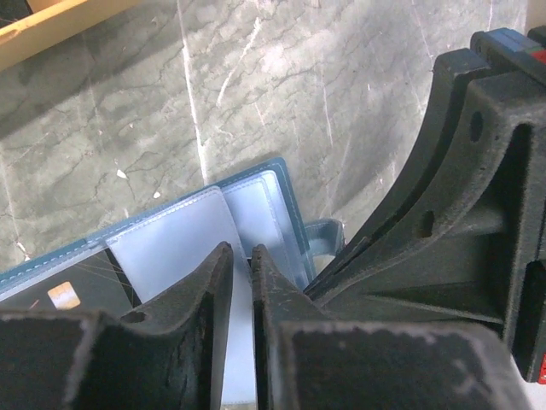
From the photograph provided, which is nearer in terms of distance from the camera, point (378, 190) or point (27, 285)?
point (27, 285)

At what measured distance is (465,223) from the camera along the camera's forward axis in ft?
0.349

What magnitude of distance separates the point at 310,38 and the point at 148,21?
8.3cm

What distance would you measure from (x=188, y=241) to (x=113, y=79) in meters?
0.075

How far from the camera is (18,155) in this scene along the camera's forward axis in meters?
0.134

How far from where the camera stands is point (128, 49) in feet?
0.486

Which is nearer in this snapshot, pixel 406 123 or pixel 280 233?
pixel 280 233

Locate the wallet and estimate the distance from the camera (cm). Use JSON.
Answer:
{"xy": [275, 192], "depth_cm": 17.7}

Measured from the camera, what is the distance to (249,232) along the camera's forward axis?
0.583ft

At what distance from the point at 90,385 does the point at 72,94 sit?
0.457 ft

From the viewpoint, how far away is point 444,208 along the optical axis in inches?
4.18

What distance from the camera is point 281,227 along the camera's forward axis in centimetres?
18.0

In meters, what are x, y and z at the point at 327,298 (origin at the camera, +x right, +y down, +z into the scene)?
(0.022, 0.038, 0.149)

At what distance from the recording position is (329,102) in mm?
204

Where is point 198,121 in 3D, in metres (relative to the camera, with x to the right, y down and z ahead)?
(-0.034, -0.038, 0.168)

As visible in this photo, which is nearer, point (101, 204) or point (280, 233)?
point (101, 204)

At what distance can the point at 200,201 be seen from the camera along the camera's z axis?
0.540 ft

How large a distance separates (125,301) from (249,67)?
0.398 feet
